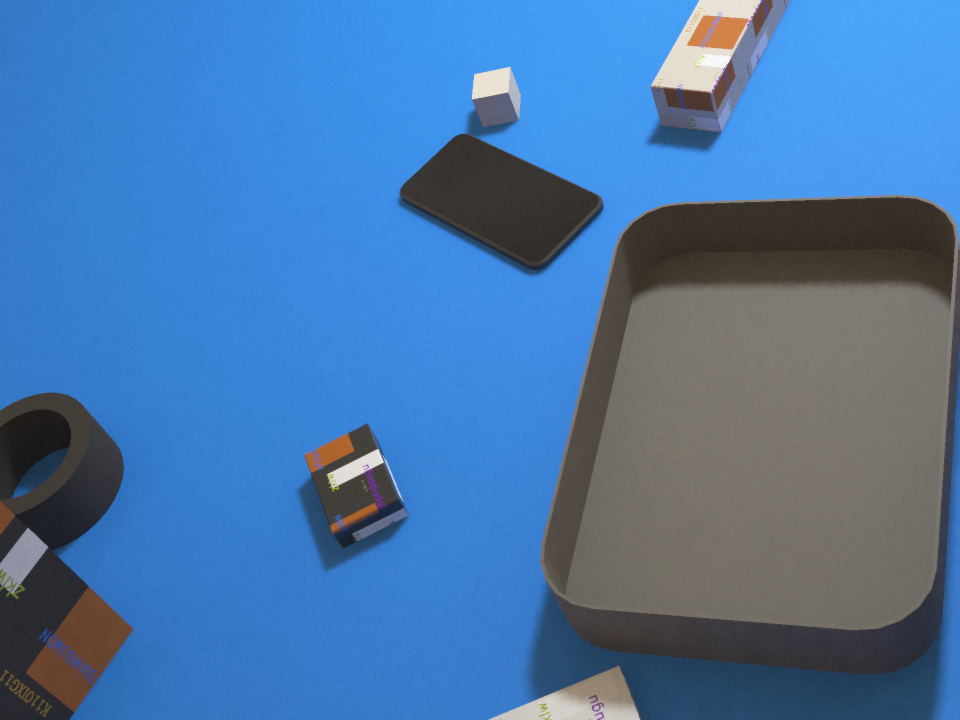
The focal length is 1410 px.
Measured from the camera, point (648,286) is 38.2 inches away.
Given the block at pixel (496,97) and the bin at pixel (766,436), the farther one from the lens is the block.
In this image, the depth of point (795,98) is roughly 41.1 inches.
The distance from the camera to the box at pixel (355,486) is 36.2 inches.
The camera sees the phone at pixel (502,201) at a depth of 41.8 inches.
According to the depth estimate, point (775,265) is 37.3 inches from the camera.
